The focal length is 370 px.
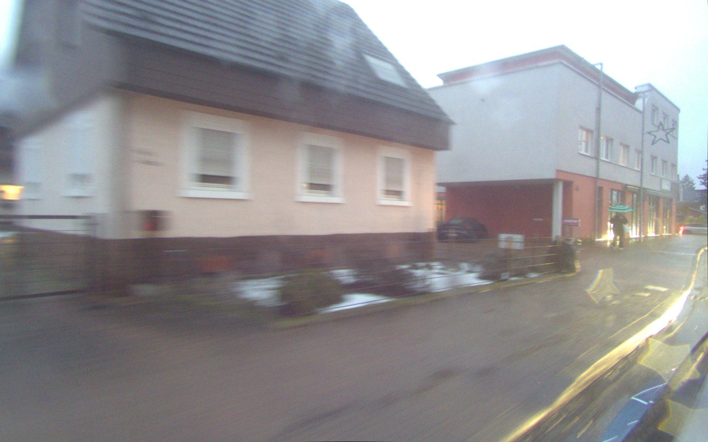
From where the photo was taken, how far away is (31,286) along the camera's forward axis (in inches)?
278

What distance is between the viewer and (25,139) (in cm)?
1065

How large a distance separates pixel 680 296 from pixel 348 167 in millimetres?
7212

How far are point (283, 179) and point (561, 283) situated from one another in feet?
20.8

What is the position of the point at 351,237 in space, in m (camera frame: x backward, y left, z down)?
(-9.57, -0.07, 0.51)

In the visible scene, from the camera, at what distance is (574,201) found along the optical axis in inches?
706

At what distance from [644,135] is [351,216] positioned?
81.1ft

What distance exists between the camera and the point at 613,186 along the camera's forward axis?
21.0 metres

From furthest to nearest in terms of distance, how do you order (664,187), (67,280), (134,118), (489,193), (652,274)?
(664,187) → (489,193) → (652,274) → (67,280) → (134,118)

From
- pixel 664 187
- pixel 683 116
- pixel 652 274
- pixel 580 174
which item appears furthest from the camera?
pixel 683 116

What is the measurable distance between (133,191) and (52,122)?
4429 millimetres

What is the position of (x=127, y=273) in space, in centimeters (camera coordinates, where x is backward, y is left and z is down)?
(-647, 393, 96)

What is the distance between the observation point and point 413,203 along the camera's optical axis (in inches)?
437

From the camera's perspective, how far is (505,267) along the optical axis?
317 inches

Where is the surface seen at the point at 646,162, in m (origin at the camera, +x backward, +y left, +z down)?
(-24.78, -20.10, -3.56)

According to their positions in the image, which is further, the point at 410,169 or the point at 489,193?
the point at 489,193

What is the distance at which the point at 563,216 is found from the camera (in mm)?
17382

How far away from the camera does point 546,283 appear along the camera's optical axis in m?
7.50

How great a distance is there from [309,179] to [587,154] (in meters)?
16.4

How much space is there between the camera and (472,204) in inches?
881

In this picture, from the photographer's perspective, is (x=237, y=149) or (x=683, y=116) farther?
(x=683, y=116)

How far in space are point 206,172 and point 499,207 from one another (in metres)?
18.2

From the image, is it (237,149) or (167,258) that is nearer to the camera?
(167,258)
